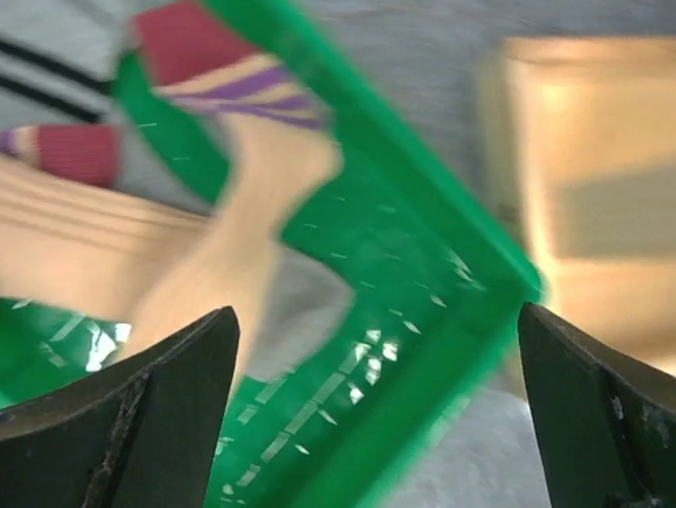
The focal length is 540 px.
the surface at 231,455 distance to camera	33 cm.
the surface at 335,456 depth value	34 cm.
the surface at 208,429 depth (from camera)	13 cm.
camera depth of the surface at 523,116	32 cm.
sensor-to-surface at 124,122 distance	32 cm.
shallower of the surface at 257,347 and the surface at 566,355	The surface at 566,355.
